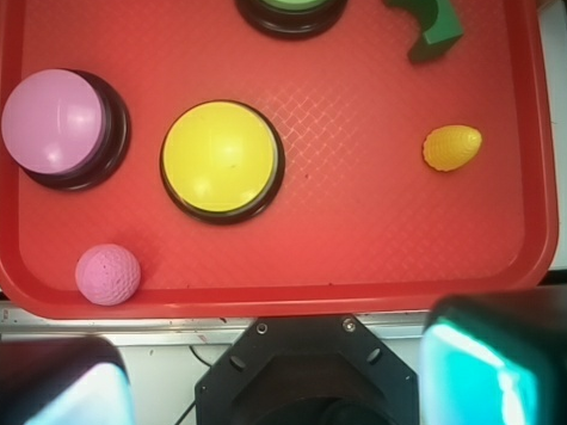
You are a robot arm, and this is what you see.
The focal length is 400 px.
What depth does the camera see the surface at column 140, row 85 at in cm? Reply in plain English. It's about 29 cm away.
Camera-to-surface at column 235, row 327 range in cm? Reply in plain English. Around 28 cm.
Kindly provide the distance between the surface at column 140, row 85 and the surface at column 92, row 198. In cm, please. Reply in plain English. It's about 9 cm.
what is distance of the surface at column 266, row 56 to the camera
In cm, please. Reply in plain English. Roughly 29 cm.
